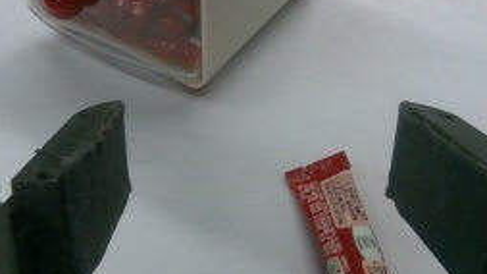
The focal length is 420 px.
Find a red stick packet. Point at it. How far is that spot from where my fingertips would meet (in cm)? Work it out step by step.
Where the fingertips would meet: at (253, 130), depth ≈ 11.2 cm
Red stick packet: at (322, 182), depth ≈ 16.9 cm
Forward = object depth - fingertip depth = 16.9 - 11.2 = 5.7 cm
Right of the fingertips ≈ 3.3 cm
Down from the fingertips ≈ 2.5 cm
Straight-line distance = sqrt(forward^2 + right^2 + down^2) = sqrt(5.7^2 + 3.3^2 + 2.5^2) = 7.0 cm
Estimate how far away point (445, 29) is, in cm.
26.6
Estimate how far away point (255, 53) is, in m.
0.245
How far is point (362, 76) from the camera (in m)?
0.233
